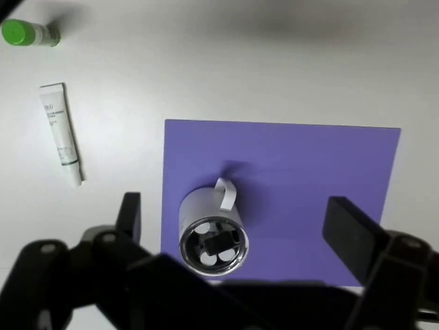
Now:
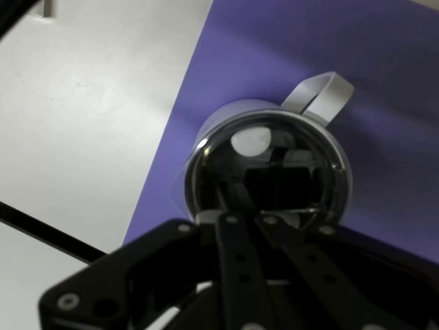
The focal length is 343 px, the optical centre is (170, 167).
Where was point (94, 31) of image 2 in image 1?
[109, 180]
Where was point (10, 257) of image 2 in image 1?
hidden
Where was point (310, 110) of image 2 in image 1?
[221, 207]
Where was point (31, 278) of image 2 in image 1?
hidden
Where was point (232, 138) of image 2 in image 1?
[194, 228]
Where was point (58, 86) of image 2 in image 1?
[99, 211]
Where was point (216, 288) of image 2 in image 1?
on the gripper
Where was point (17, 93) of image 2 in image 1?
[78, 221]
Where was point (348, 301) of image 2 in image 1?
on the gripper
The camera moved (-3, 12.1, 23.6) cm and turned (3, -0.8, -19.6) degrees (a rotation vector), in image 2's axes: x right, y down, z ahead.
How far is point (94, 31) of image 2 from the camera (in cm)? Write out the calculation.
Match in image 1: (109, 180)
Lens distortion: small
With the camera's turn undone = (109, 180) rotated by (-3, 0.8, 19.6) degrees = (110, 177)
Shift in y = 177 - 31 = 146 px
Pixels from centre = 177 - 167 = 10 px
Depth = (focal length * move down - pixels from centre * move ahead) / shift = (343 * 12.1 - 10 * 23.6) / 146 = (4150.3 - 236) / 146 = 3914.3 / 146 = 26.8 cm
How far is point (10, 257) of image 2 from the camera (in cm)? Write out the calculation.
Match in image 1: hidden, so can't triangulate
Depth by eye: about 33.2 cm
